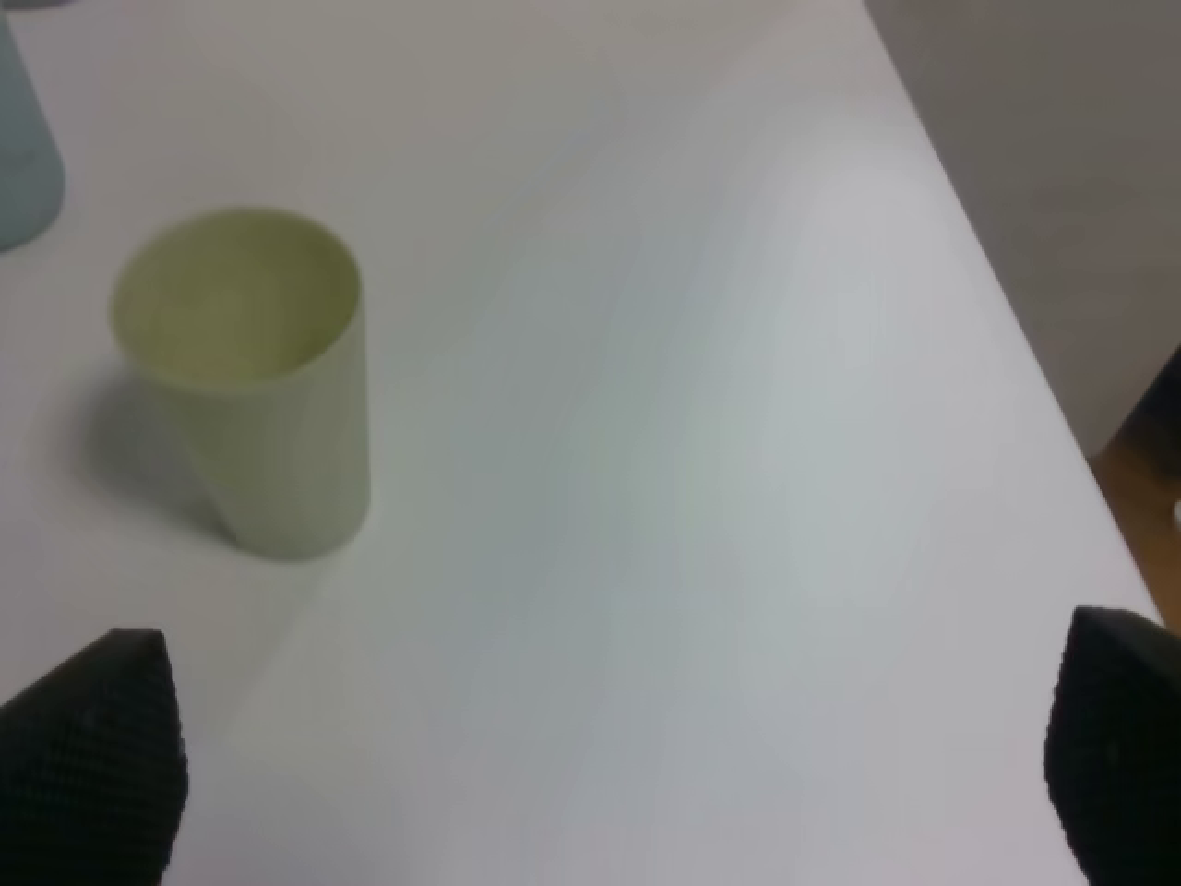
Q: position of the bottle wrt camera, x right, y down, z forward, units meters?
A: (-0.226, -0.113, 0.454)
Q: What are the camera-frame x, y, z coordinates of the cup, in meters? The axes are x right, y down, z forward.
A: (-0.113, -0.043, 0.356)
